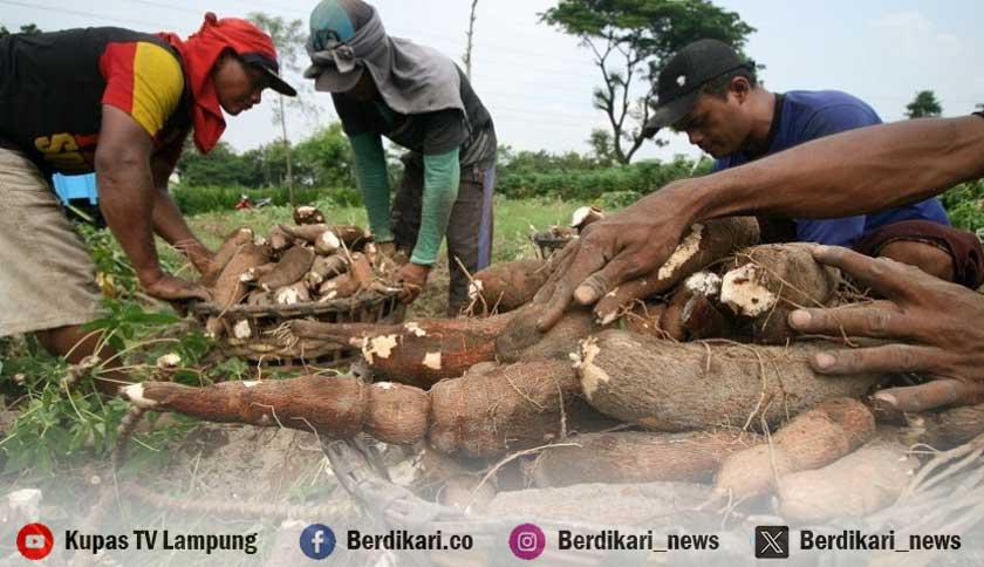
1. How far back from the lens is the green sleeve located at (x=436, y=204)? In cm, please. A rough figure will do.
Its depth is about 194 cm.
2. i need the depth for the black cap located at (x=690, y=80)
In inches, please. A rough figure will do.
It's roughly 61 in from the lens.
